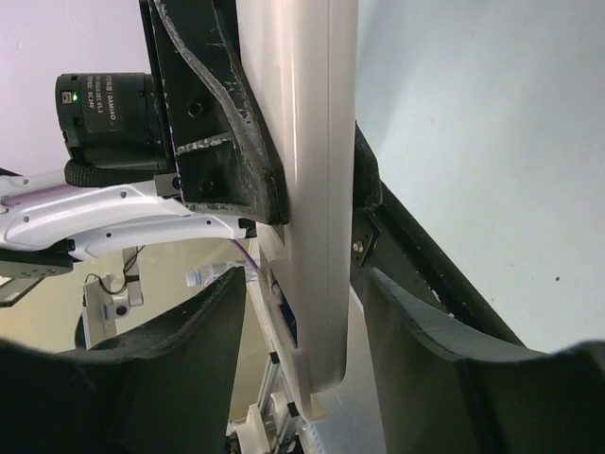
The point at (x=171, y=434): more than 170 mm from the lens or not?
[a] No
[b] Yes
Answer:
[a] No
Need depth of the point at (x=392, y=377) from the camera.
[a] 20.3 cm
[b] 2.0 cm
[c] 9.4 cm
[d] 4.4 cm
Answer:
[c] 9.4 cm
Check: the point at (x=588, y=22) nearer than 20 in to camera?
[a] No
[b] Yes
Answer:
[b] Yes
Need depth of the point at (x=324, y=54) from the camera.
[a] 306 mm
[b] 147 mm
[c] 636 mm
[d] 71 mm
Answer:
[d] 71 mm
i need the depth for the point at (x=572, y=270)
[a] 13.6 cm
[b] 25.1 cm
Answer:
[b] 25.1 cm
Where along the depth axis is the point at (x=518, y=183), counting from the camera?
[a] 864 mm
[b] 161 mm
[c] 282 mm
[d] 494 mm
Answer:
[c] 282 mm
